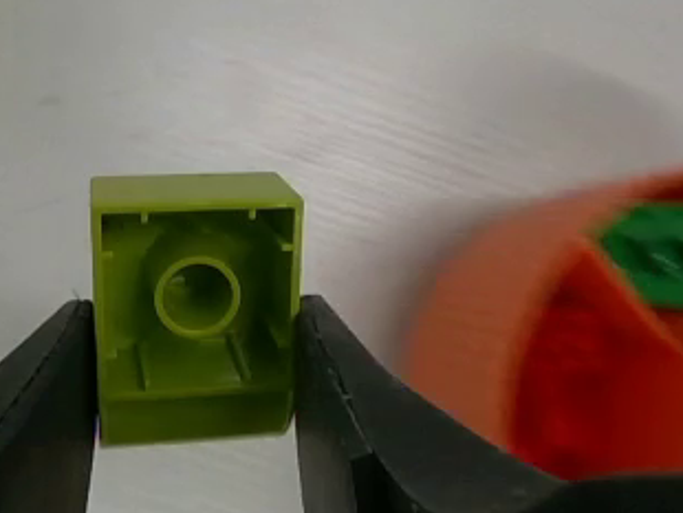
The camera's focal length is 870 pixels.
- the spot at <133, 353> further than 26 centimetres from cam
(Y/N)
= N
- Let me know the depth of the spot at <358, 311>. [centimetres] Digits only.
= 32.2
- Depth comparison between the spot at <413, 443> and the spot at <637, 421>: which is farther?
= spot at <637, 421>
- What depth does the camera see the spot at <170, 7> at in centimetres? Digits only.
= 30.1
- Tell me the distance from the viewpoint to the spot at <653, 322>. [centimetres] Digits only.
= 24.9
- distance from the spot at <133, 353> to the spot at <637, 421> in centimetres? Digits only.
= 16.0
